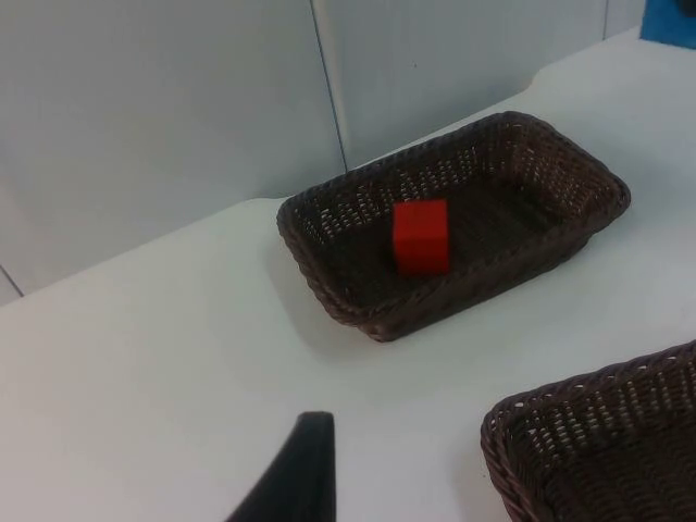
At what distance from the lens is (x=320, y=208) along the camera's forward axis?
669 millimetres

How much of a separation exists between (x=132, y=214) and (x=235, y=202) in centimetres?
11.8

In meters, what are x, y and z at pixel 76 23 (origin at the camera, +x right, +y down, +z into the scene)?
(-0.242, -0.220, 0.593)

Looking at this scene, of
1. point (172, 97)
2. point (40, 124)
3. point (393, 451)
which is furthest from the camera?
point (172, 97)

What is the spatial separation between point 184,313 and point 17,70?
266mm

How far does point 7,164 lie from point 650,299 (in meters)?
0.60

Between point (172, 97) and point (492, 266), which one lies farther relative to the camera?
point (172, 97)

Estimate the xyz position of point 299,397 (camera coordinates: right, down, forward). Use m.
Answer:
(-0.045, 0.108, 0.579)

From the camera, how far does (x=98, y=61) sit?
62.2cm

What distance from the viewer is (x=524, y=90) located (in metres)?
0.86

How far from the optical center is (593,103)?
81.3cm

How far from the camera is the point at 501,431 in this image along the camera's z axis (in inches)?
17.91

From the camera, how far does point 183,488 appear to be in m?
0.54

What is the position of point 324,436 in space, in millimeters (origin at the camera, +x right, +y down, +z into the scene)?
(-4, 25, 100)

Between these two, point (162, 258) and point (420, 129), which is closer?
point (162, 258)

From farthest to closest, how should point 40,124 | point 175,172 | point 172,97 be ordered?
point 175,172 > point 172,97 > point 40,124

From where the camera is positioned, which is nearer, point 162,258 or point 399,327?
point 399,327

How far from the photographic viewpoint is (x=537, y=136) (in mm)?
683

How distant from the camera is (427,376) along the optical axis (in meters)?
0.57

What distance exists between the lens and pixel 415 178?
2.272ft

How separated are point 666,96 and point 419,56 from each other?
0.30 m

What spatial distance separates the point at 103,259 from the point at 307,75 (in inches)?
11.99
